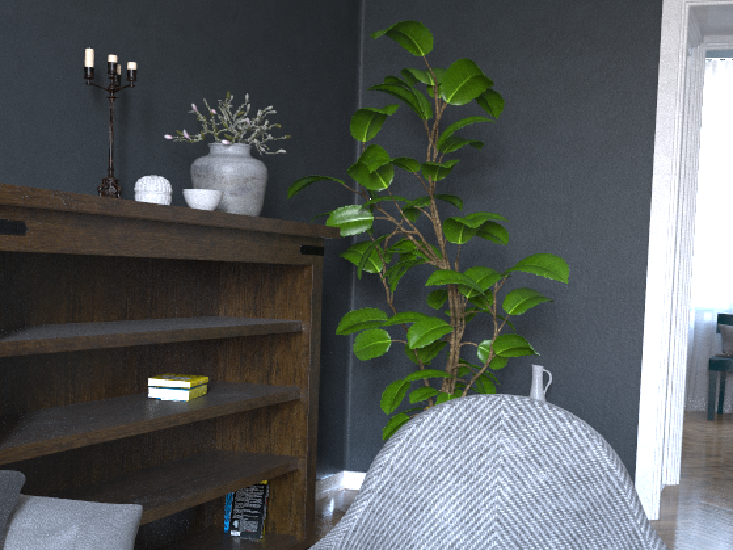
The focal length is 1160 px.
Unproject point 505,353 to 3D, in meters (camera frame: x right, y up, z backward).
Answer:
(0.49, -0.28, -4.06)

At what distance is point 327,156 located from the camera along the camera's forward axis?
16.9 ft

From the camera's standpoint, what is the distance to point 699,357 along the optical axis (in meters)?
9.29

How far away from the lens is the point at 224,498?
4123 mm

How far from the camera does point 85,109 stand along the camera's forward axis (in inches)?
135

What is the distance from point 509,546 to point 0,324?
160cm

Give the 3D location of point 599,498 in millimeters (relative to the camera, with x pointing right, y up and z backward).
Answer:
(397, -378, -1945)

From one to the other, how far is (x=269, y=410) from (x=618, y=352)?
1730mm

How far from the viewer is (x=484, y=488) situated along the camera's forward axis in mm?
2027

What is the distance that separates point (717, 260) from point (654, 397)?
4.61 metres

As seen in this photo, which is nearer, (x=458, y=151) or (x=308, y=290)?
(x=308, y=290)

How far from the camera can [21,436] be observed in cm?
268

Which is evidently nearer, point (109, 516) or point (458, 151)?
point (109, 516)

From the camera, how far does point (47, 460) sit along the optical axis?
321cm

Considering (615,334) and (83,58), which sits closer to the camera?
(83,58)

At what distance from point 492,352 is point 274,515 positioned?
959 mm

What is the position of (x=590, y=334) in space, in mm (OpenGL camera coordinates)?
(981, -258, -5067)

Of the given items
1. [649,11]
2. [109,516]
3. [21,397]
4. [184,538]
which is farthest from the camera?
[649,11]

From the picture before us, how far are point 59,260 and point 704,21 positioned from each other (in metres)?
3.47

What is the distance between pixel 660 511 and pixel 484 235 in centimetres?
167

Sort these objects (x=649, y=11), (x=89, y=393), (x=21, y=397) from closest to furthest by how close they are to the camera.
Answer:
(x=21, y=397) → (x=89, y=393) → (x=649, y=11)

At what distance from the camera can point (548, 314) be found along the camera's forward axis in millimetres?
5133

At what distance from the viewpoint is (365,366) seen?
5432mm
